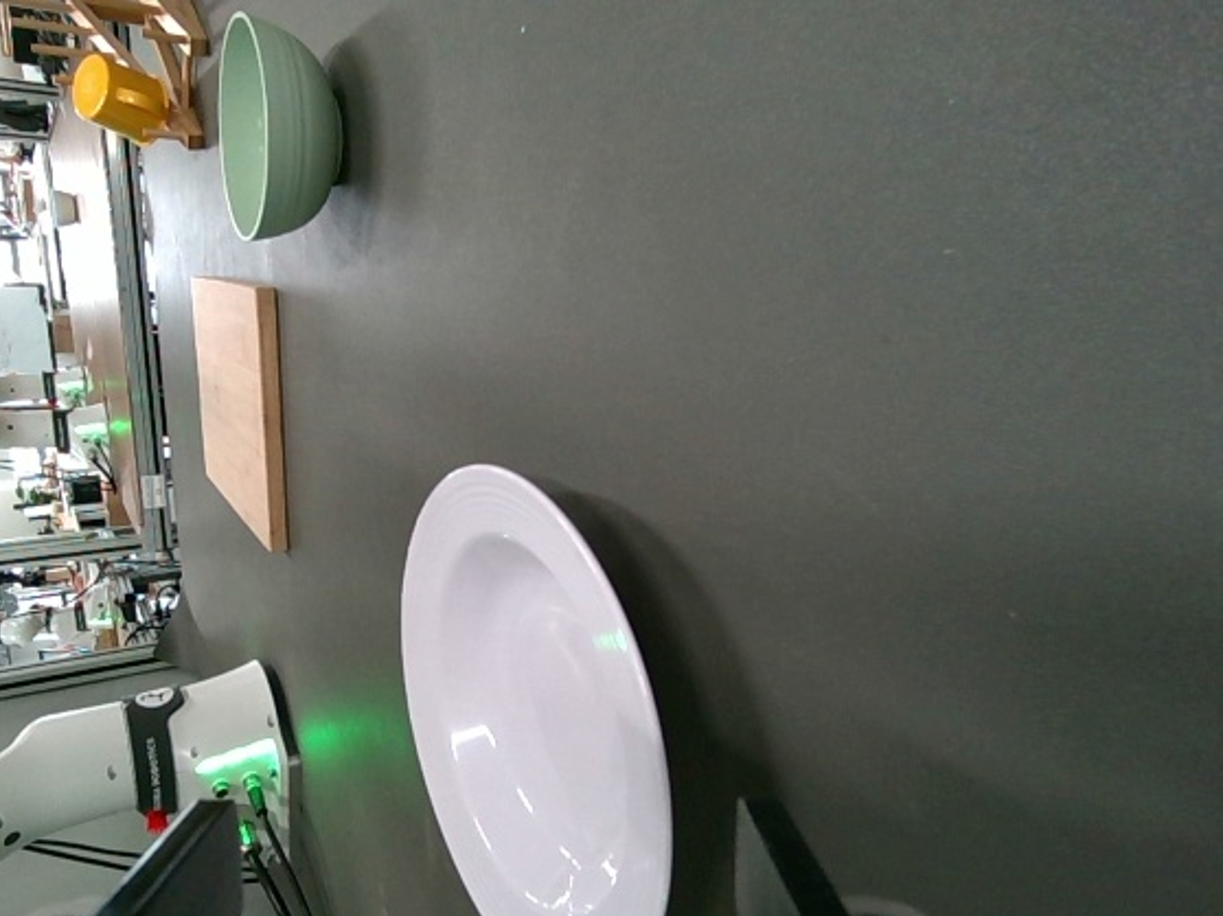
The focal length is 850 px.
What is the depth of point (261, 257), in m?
0.74
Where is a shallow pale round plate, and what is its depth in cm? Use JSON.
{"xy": [538, 739], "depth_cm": 38.3}
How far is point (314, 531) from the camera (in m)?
0.70
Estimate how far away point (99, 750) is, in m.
0.80
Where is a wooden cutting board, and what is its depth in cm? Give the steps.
Position in the image: (237, 312)
Edges: (232, 281), (250, 530)
Span in the image = sqrt((250 - 232)^2 + (530 - 281)^2) = 250 px
Actual span ≈ 23.9 cm
Depth = focal length * actual span / span in the image = 850 * 23.9 / 250 = 81.3 cm
